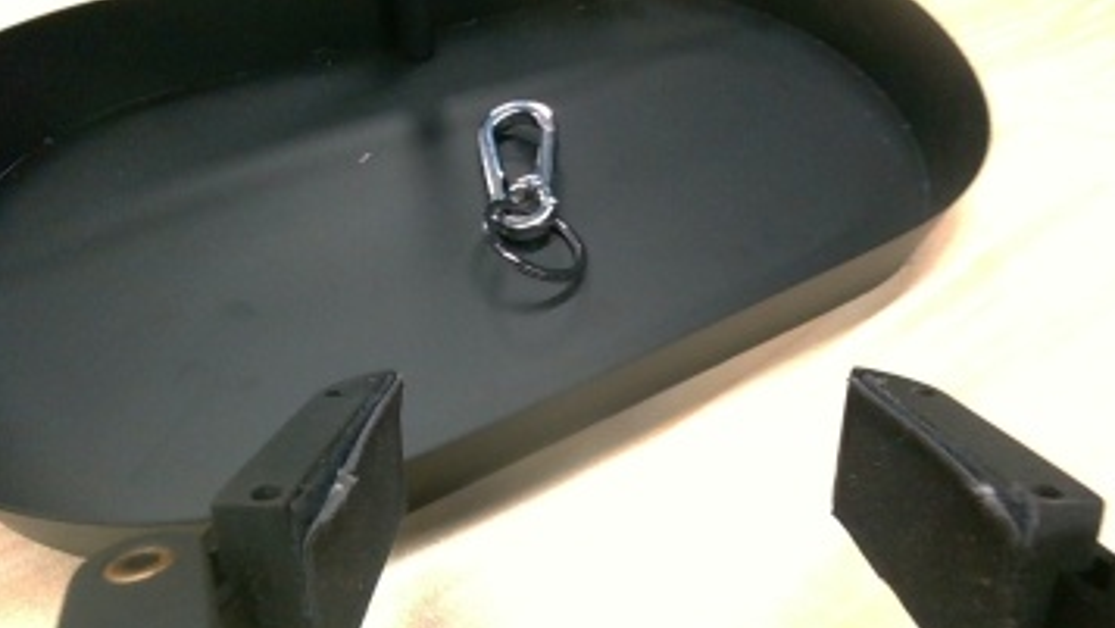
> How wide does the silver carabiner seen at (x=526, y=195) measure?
0.8 inches
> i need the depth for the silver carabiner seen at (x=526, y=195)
7.5 inches
